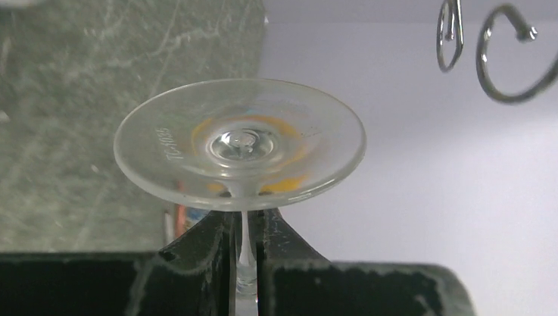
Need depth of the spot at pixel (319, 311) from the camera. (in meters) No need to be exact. Somewhere near 0.03 meters.
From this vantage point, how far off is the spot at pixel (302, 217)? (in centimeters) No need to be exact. The spot at pixel (302, 217) sits about 83 centimeters away.
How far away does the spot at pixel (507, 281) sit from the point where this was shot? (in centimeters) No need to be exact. 71 centimeters.
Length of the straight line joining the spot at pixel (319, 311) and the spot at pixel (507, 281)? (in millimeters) Looks like 871 millimeters.
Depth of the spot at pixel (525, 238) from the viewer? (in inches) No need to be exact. Approximately 28 inches.
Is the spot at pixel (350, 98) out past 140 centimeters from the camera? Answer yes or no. no
